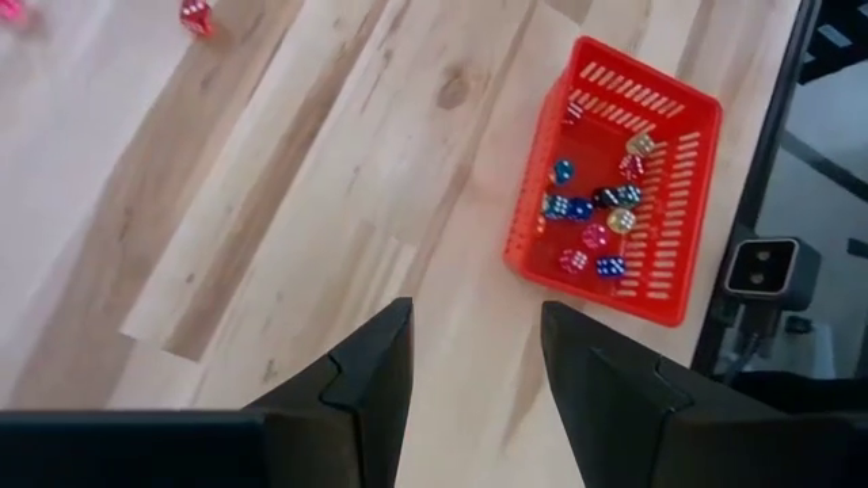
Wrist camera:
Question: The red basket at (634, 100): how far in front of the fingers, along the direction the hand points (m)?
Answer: 0.219 m

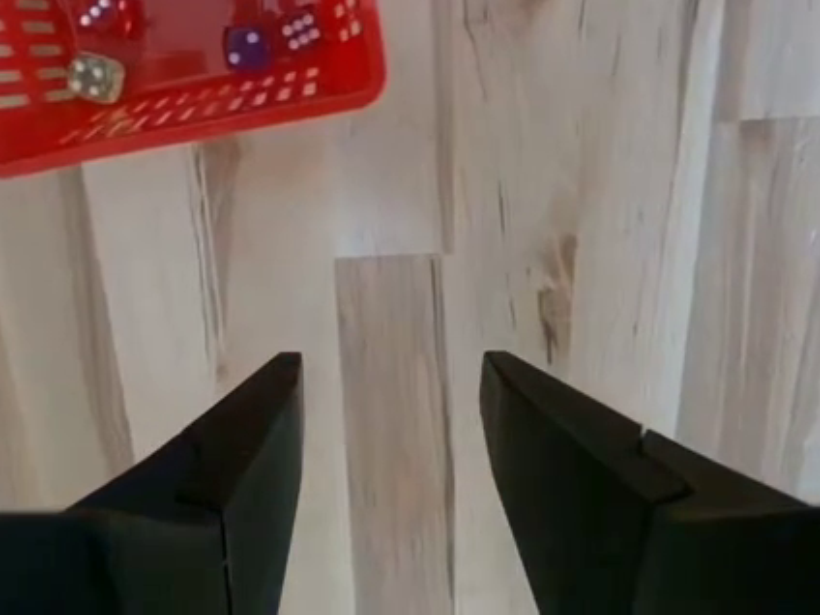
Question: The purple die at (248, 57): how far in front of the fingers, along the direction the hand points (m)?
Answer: 0.114 m

